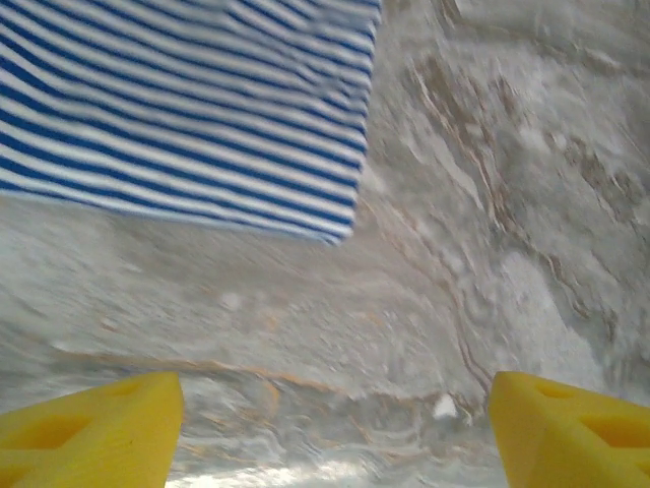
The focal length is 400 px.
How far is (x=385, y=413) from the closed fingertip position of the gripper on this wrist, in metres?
0.20

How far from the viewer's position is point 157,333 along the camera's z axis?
0.21 meters

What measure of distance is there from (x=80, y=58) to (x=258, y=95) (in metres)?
0.08

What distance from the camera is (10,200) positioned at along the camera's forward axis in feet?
0.59

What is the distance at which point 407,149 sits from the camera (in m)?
0.27

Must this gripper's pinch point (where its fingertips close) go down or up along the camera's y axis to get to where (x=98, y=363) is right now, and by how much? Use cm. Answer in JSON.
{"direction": "down", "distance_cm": 2.4}

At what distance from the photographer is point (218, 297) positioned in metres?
0.22

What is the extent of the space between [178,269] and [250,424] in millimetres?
100

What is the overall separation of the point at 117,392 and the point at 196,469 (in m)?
0.17

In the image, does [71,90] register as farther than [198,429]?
No

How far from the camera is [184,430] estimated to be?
21.6 centimetres

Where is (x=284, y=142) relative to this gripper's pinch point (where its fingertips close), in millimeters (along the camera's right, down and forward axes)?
(-23, -84, 98)

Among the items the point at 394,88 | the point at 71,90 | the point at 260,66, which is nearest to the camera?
the point at 71,90

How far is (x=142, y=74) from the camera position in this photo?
0.18 m

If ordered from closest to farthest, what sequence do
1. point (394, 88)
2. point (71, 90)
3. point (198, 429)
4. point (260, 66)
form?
point (71, 90)
point (260, 66)
point (198, 429)
point (394, 88)

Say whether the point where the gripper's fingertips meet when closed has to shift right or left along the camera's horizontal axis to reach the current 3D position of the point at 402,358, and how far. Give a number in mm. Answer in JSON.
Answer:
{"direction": "right", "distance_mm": 49}

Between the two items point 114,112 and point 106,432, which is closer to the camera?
point 106,432

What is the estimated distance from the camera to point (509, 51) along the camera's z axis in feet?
0.98

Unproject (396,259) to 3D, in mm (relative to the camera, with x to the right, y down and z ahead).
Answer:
(45, 10, 267)

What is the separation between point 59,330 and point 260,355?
0.10 metres

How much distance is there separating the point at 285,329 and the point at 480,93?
21.8 centimetres

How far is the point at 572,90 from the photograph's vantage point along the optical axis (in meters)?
0.33

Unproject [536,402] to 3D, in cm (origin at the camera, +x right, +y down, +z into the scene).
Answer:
(3.9, 2.9, 7.4)

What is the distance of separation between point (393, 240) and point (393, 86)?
100 millimetres

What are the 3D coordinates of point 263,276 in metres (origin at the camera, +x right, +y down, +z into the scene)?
(-0.038, 0.018, 0.230)

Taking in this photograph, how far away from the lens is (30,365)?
18.6cm
